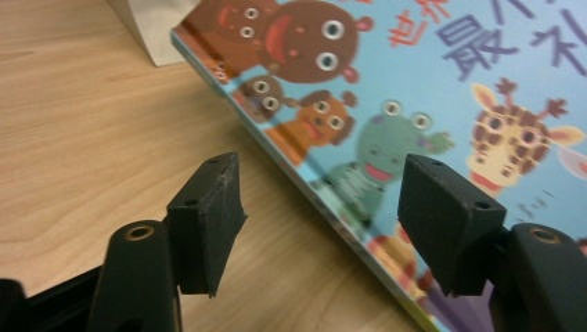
[request] How far does the picture book near (417, 104) lie from the point of view of this shot? (Unit: cm)
[reply] 15.2
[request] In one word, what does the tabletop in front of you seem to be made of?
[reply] Wood
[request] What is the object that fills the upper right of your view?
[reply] A children's picture book
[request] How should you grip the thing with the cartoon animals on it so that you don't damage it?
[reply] Close your jaws gently across its thin edge, without bending or creasing it.
[request] Quick one: depth of the surface at (368, 209)? (Unit: cm)
[reply] 15.1
